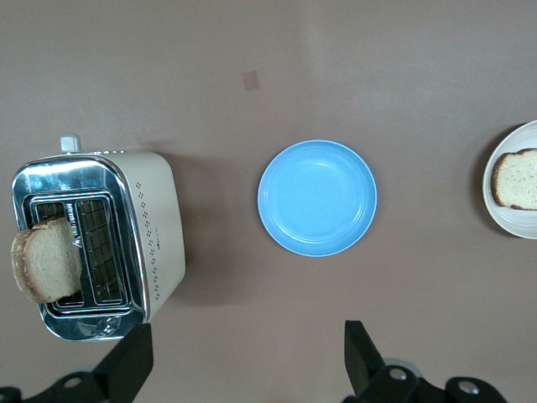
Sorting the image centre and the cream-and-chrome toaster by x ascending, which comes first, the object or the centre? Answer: The object.
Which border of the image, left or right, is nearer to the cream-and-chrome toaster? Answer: Left.
